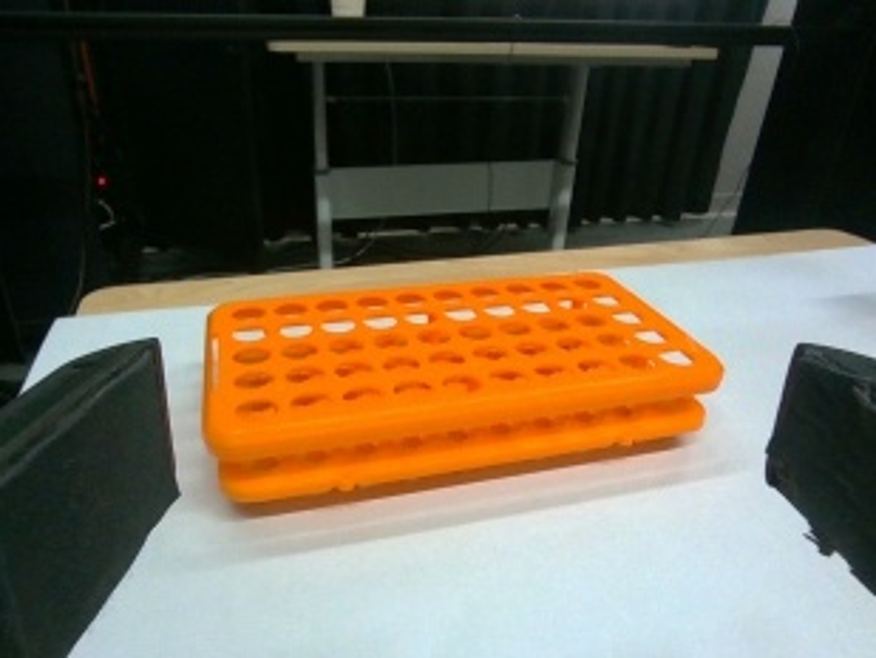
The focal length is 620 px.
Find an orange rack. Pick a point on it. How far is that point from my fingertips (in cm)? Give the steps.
Where the fingertips would meet: pixel (468, 377), depth: about 11.2 cm
Orange rack: pixel (395, 384), depth: about 27.8 cm
Forward = object depth - fingertip depth = 27.8 - 11.2 = 16.6 cm
Right of the fingertips: about -1.7 cm
Down from the fingertips: about 1.3 cm
Total distance = sqrt(forward^2 + right^2 + down^2) = sqrt(16.6^2 + (-1.7)^2 + 1.3^2) = 16.7 cm
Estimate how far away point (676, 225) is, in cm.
257.3
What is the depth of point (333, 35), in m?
1.061
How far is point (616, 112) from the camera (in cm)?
228.7
